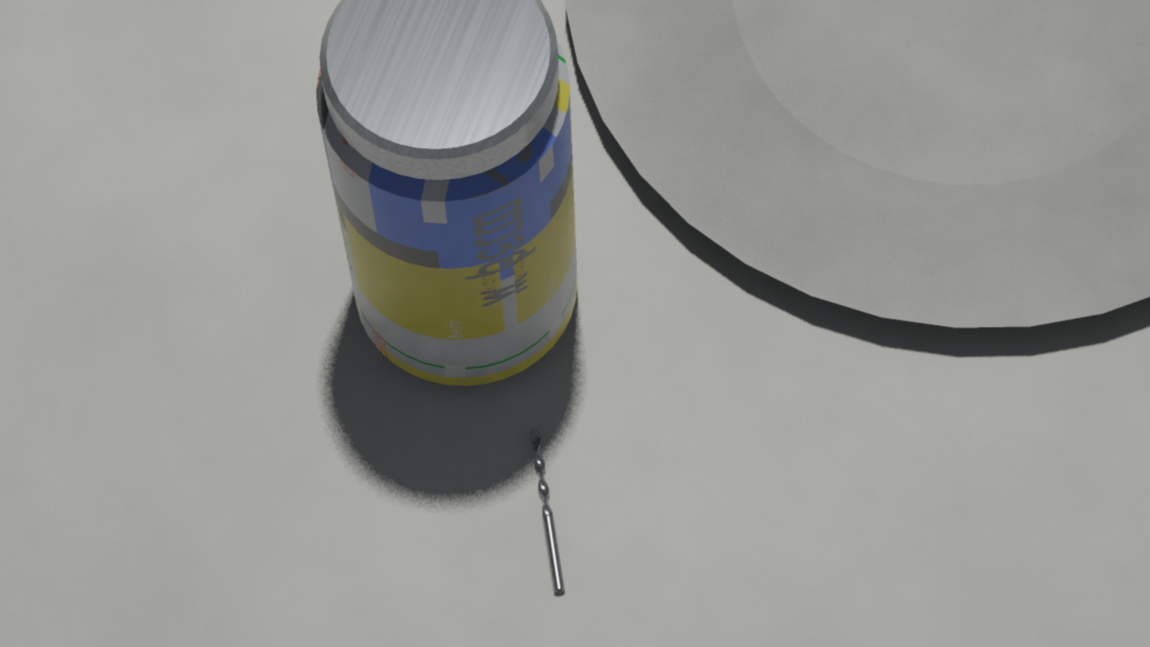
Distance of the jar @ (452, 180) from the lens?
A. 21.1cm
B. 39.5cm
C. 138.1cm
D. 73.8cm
D
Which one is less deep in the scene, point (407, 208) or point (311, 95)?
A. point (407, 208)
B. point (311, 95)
A
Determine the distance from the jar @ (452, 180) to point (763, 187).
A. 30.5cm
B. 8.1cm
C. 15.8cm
C
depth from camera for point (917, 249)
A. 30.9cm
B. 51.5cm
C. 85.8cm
C
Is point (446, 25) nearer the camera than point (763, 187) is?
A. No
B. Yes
B
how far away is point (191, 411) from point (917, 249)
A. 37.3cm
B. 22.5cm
B
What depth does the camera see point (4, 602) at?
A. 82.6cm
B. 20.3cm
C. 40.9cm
A
